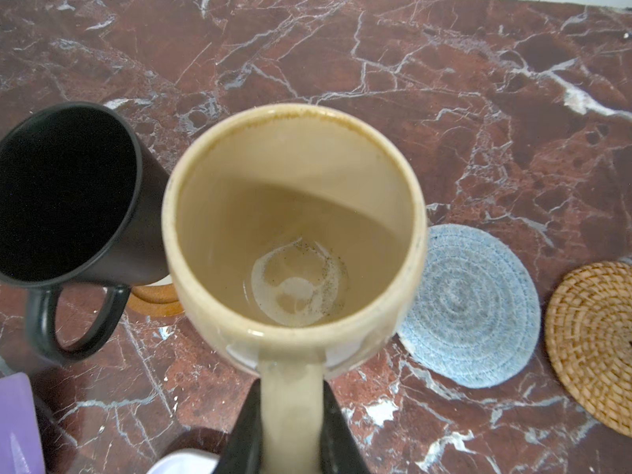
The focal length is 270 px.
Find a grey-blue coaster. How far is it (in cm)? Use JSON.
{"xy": [469, 331], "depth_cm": 19.1}
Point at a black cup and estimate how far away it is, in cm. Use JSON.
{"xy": [66, 201], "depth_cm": 17.0}
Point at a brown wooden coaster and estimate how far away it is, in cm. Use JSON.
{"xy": [155, 301], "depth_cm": 21.4}
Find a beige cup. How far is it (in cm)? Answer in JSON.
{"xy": [298, 160], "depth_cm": 12.0}
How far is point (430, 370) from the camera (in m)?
0.193
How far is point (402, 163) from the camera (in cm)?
9.2
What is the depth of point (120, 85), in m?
0.283
